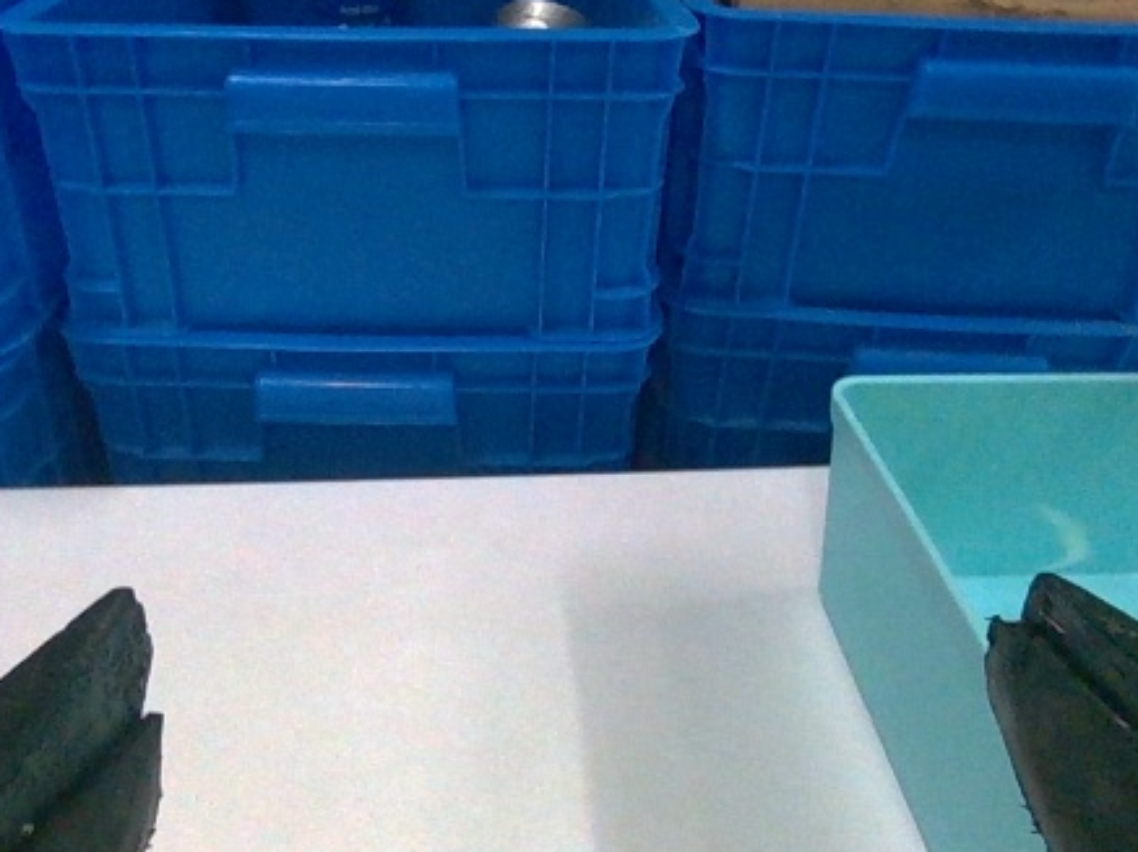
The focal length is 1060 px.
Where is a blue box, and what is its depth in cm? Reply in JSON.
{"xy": [444, 170], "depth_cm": 49.2}
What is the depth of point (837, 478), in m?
0.405
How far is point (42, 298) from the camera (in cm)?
54.2
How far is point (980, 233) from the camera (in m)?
0.547
